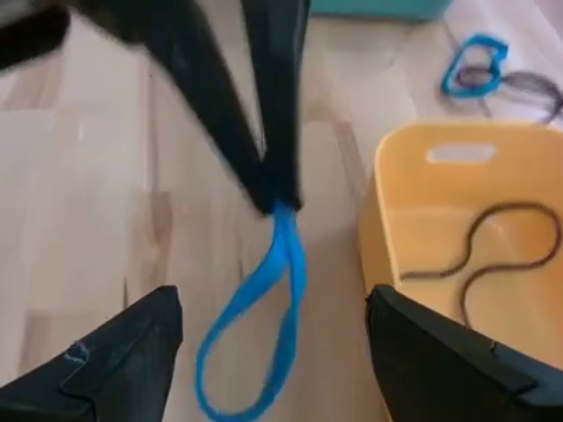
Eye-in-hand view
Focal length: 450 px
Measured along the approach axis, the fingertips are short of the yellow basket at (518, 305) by 9.1 centimetres.
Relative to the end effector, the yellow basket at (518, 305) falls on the right.
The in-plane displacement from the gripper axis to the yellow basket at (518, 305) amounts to 12.2 centimetres to the right and 5.2 centimetres down.
